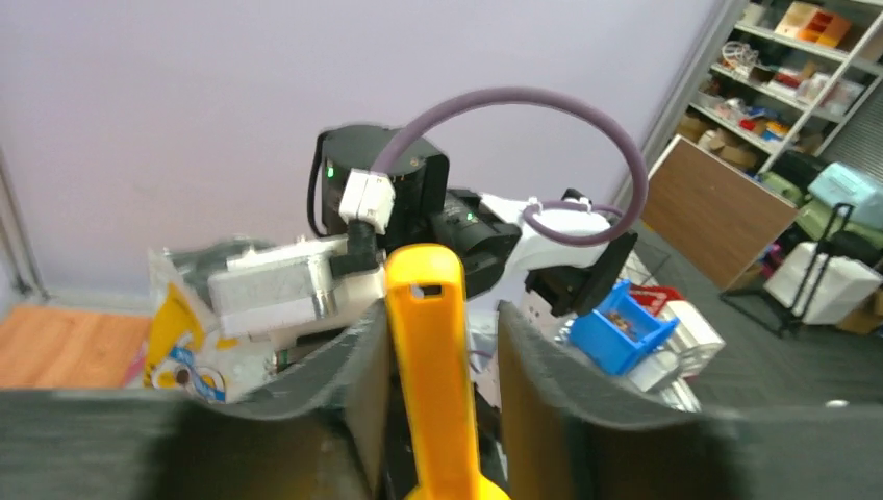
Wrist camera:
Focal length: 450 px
the scoop handle located at (432,384) from gripper fingertips = 28 mm
